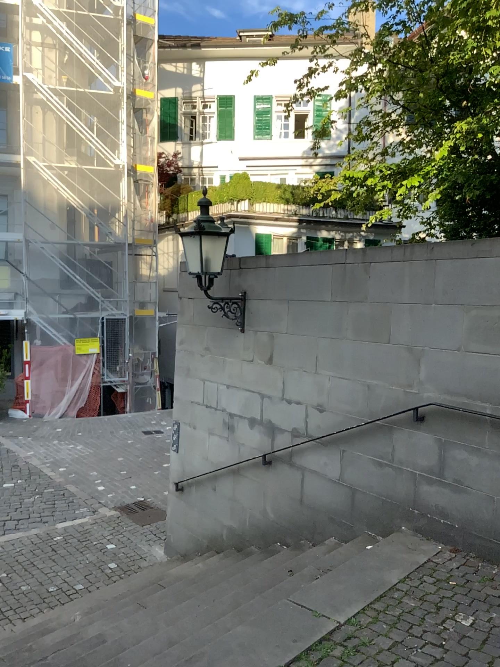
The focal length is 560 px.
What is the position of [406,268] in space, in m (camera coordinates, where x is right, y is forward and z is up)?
(1.13, 4.02, 0.42)

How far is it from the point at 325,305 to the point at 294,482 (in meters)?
1.53

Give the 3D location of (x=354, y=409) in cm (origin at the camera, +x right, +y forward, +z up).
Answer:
(83, 438, -65)

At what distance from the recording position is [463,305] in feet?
11.9

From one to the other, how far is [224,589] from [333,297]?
2327mm

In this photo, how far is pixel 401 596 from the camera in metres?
3.11

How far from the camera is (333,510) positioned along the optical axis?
175 inches

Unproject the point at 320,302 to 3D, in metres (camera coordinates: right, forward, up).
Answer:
(0.60, 4.69, 0.20)

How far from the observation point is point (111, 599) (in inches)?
171

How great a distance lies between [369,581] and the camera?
3.30m

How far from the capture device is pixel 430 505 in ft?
12.4

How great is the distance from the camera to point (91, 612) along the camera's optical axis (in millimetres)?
4348

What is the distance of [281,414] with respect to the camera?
500 centimetres

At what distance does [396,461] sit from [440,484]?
0.38m

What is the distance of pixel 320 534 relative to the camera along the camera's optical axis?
4.48 metres

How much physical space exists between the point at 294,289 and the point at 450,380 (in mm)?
1663
